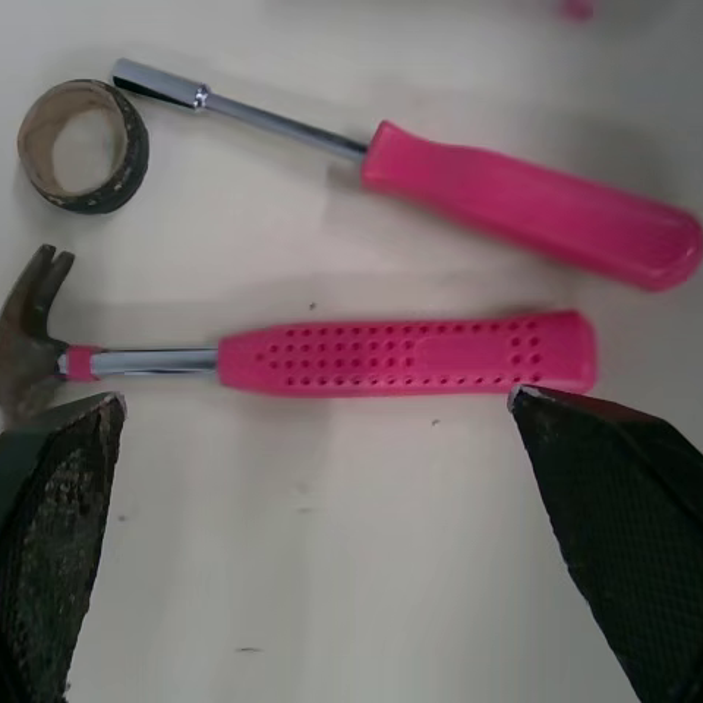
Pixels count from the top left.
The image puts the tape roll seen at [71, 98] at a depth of 17.5 cm.
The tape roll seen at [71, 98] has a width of 4.2 cm.
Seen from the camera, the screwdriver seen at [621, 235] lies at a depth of 13.7 cm.
